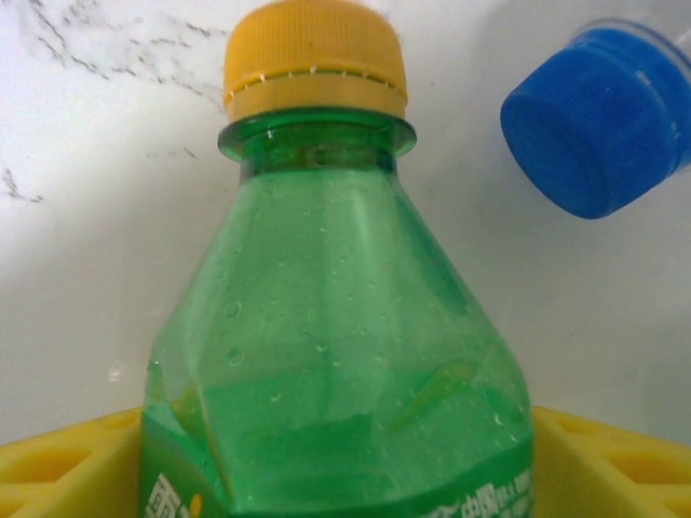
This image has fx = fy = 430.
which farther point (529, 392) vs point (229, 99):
Point (529, 392)
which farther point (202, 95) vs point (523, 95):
Point (202, 95)
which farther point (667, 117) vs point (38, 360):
Point (38, 360)
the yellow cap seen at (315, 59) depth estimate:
6.2 centimeters
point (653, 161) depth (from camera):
6.9 centimeters
